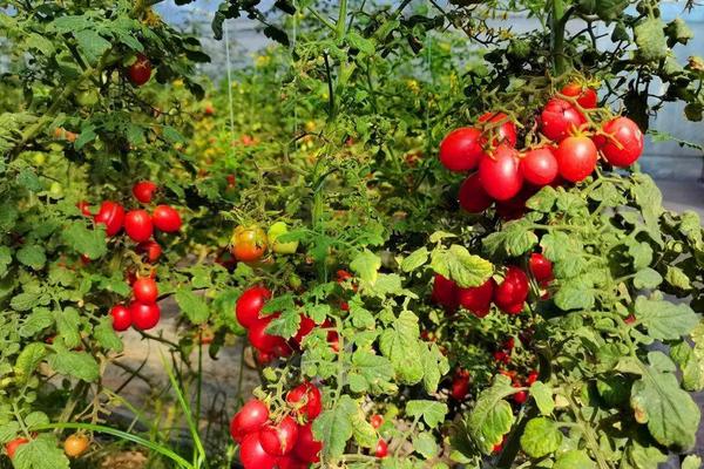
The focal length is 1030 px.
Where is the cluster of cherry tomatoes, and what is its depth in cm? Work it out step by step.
Pixel: (540, 158)
Edge pixels: (451, 170), (636, 126)
Span in the image = sqrt((636 - 451)^2 + (170 - 126)^2) = 190 px
Real span ≈ 13.1 cm
Distance from the camera = focal length * real span / span in the image = 1030 * 13.1 / 190 = 71.0 cm
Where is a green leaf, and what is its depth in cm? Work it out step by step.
Pixel: (665, 408)
Edge pixels: (642, 367), (691, 446)
Span in the image = sqrt((691 - 642)^2 + (446 - 367)^2) = 93 px
Real span ≈ 5.8 cm
Distance from the camera = focal length * real span / span in the image = 1030 * 5.8 / 93 = 64.2 cm
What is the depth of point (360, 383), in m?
0.679
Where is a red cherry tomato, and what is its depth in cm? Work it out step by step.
Pixel: (501, 172)
Edge pixels: (501, 144), (502, 199)
Span in the image = sqrt((502 - 501)^2 + (199 - 144)^2) = 55 px
Real span ≈ 3.8 cm
Distance from the camera = focal length * real span / span in the image = 1030 * 3.8 / 55 = 71.2 cm
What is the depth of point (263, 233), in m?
0.795
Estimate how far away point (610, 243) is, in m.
0.708
